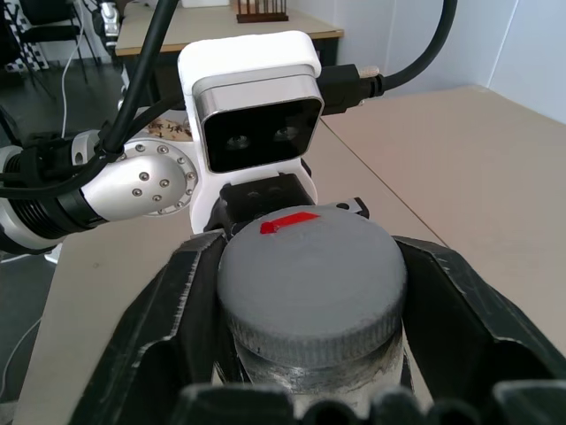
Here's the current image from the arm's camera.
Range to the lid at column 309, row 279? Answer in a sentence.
Relative to the camera, the lid at column 309, row 279 sits at a depth of 8.1 cm.
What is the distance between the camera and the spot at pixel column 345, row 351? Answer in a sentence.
The spot at pixel column 345, row 351 has a depth from the camera of 7.2 cm.
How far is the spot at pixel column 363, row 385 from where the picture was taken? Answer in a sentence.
The spot at pixel column 363, row 385 is at a depth of 8.0 cm.
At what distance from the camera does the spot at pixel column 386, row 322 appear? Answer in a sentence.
The picture puts the spot at pixel column 386, row 322 at a depth of 7.4 cm.
